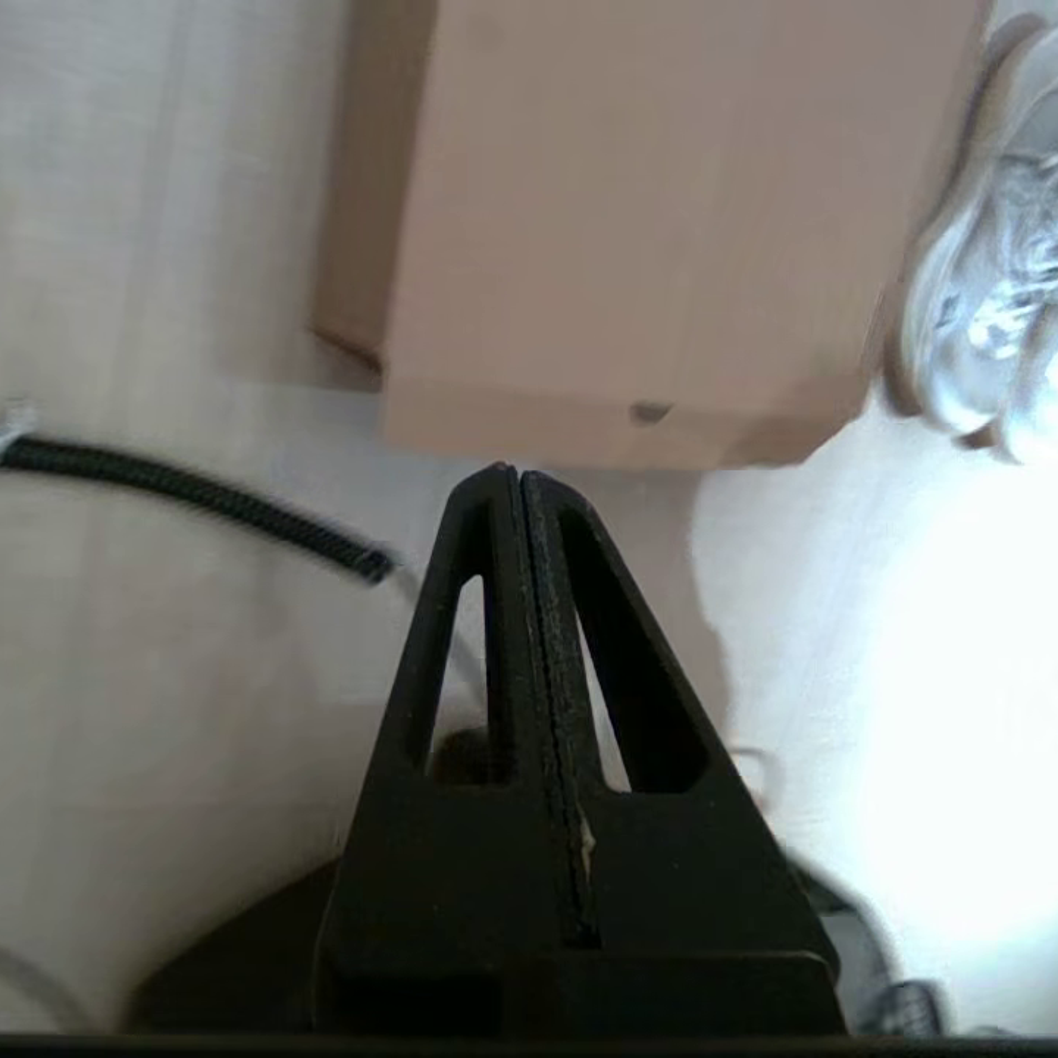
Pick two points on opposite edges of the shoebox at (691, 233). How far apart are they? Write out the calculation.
Physical span: about 34.8 cm
Endpoints: (322, 233), (913, 233)
Span in the image = 913 - 322 = 591 px
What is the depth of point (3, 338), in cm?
50.6
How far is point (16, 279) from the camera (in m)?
0.499
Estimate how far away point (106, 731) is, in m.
0.599
